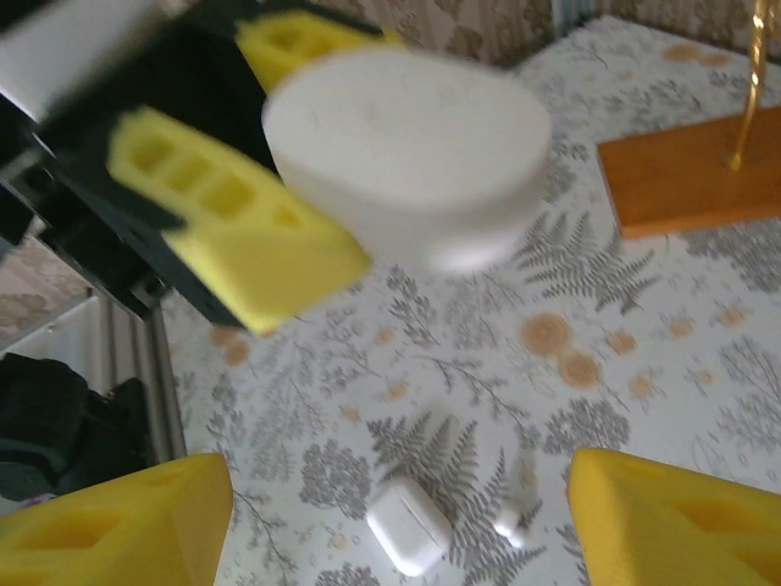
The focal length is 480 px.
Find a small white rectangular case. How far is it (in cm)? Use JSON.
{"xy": [409, 528], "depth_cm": 31.2}
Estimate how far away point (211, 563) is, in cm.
8.6
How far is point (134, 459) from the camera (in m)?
0.422
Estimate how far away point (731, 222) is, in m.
0.394
